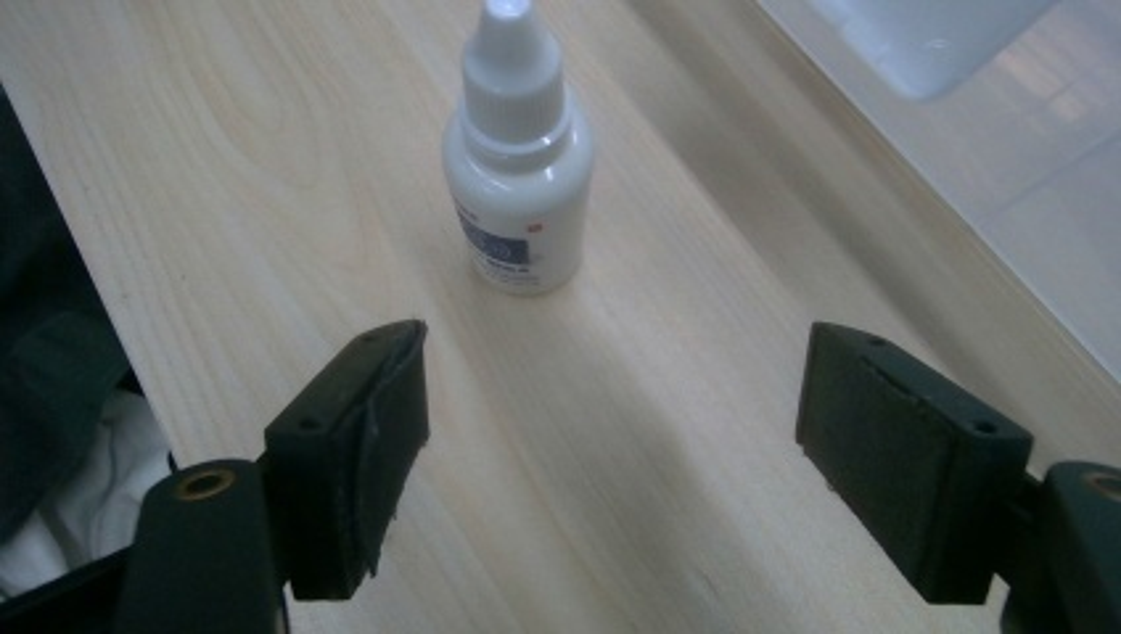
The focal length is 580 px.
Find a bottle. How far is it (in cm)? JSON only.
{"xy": [514, 173], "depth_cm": 10.6}
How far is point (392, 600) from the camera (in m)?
0.135
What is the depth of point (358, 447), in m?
0.071
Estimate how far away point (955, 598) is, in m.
0.070
